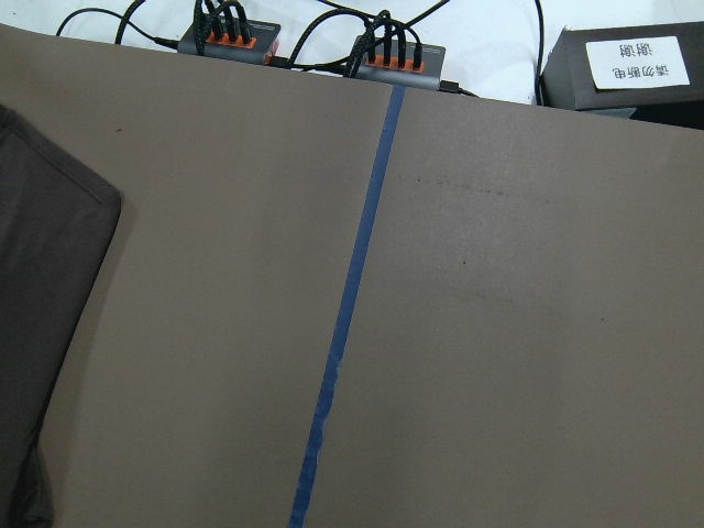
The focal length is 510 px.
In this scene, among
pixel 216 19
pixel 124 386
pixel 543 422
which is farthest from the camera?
pixel 216 19

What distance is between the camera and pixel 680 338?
34.4 cm

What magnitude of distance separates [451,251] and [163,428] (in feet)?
0.78

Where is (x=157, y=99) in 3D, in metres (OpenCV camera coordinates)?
(-0.162, -0.135, 0.420)

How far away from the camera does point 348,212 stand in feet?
1.26

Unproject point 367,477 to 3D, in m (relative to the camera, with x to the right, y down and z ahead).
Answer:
(0.009, 0.141, 0.332)

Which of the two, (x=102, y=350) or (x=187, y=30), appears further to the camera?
(x=187, y=30)

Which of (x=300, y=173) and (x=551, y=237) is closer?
(x=551, y=237)

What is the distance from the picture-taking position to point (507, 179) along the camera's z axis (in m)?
0.38

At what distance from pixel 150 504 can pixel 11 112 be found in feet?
1.09

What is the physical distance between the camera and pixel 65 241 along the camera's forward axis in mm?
390

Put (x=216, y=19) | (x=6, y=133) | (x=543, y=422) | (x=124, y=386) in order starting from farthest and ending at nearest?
(x=216, y=19)
(x=6, y=133)
(x=124, y=386)
(x=543, y=422)

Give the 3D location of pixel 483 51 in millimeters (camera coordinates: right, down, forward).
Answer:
(135, -220, 530)

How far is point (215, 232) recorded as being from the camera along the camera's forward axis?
1.266 ft

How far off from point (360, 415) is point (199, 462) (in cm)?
11.2

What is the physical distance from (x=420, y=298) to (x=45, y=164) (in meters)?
0.32

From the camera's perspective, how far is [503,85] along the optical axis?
517 millimetres

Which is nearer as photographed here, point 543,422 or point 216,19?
point 543,422

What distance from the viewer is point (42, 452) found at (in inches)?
13.80

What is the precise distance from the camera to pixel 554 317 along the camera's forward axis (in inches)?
13.89

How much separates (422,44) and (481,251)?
0.842 ft

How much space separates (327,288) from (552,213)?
0.17 m

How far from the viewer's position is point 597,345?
13.62 inches
